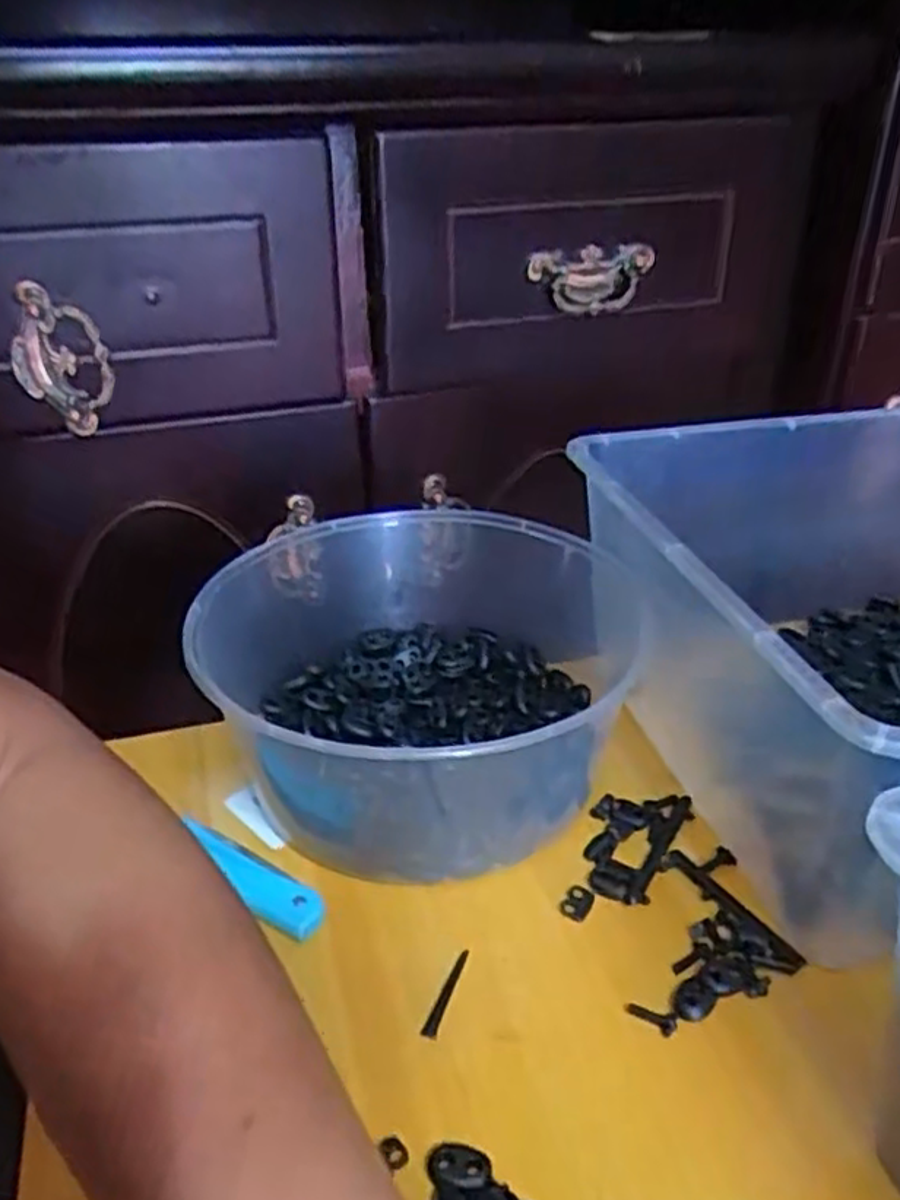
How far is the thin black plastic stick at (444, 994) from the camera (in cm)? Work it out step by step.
Endpoints: (462, 950), (426, 1039)
True size ≈ 4.0 cm
Size in pixels = √((462 − 426)² + (1039 − 950)²) = 96 px
Focal length ≈ 920 px
Distance = focal length × true size ÷ size in pixels = 920 × 4.0 ÷ 96 = 38.3 cm
